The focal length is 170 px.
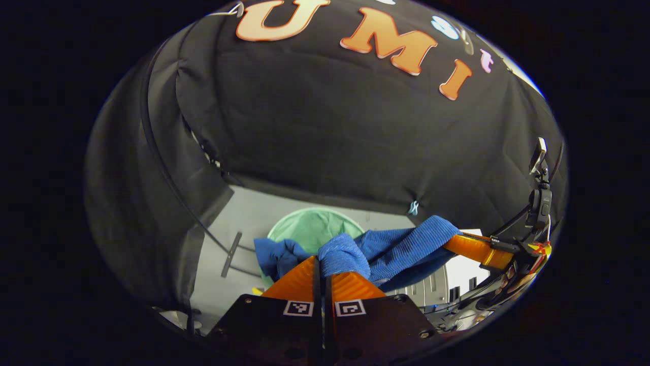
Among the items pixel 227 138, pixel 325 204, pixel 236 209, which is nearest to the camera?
pixel 227 138

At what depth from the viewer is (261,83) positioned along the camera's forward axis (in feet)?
1.610

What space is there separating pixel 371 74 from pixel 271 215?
0.979 meters

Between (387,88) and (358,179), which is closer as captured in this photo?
(387,88)

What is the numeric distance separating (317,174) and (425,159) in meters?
0.672

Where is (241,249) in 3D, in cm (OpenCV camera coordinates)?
(-44.6, 39.2, 73.5)

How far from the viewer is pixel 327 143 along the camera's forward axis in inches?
29.83

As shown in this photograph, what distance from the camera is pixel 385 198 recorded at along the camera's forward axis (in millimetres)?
1138

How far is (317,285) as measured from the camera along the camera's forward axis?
91mm

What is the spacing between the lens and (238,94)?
0.521 meters

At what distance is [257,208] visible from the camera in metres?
0.944

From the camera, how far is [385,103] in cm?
58.4

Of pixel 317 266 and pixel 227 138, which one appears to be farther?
pixel 227 138

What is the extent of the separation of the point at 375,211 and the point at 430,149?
0.688 meters

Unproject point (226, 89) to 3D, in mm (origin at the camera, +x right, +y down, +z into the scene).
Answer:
(-432, -479, 493)

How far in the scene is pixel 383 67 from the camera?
0.435m

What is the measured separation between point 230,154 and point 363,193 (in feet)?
2.877

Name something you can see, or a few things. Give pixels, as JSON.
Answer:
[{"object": "blue garment", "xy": [401, 244]}]
